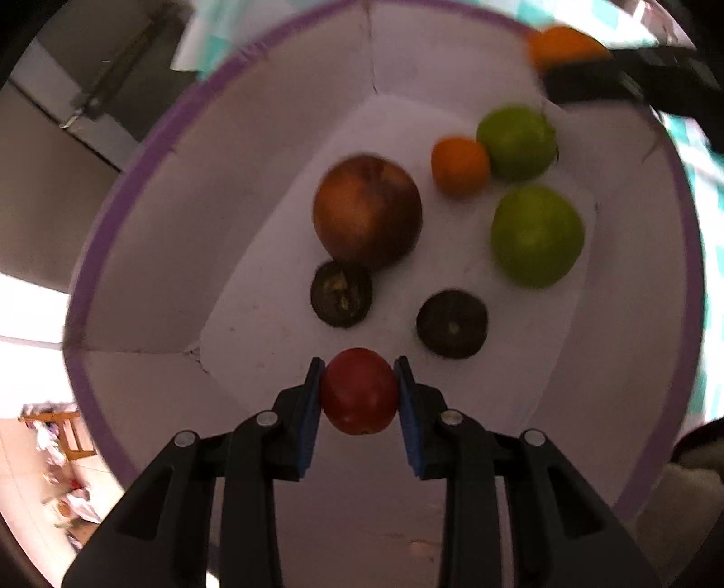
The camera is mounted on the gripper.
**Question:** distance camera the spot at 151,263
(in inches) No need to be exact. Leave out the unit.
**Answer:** 5

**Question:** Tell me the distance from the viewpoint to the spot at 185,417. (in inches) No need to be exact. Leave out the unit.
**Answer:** 5

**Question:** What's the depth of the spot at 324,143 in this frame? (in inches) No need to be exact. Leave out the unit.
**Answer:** 8

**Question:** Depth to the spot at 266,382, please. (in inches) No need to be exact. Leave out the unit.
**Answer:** 7

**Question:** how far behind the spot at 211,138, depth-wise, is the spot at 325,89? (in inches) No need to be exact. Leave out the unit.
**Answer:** 2

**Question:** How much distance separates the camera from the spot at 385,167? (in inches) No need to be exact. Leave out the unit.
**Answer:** 5

